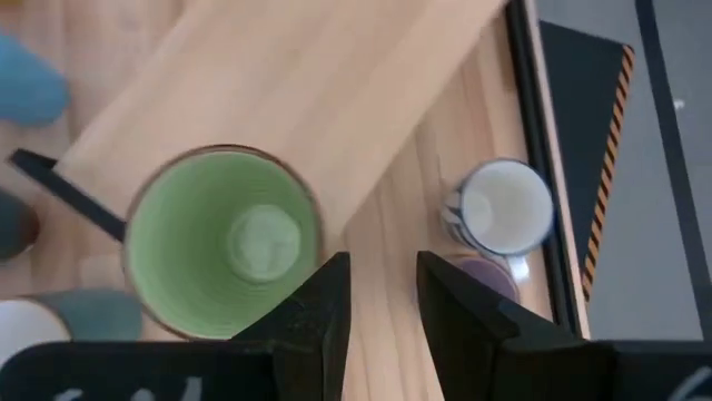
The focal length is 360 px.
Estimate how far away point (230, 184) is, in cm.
18.6
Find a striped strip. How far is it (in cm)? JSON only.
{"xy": [629, 56], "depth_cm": 142.3}
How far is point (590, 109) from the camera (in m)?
1.38
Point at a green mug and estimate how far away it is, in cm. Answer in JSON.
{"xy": [191, 207], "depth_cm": 18.2}
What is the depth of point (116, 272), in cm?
39.8
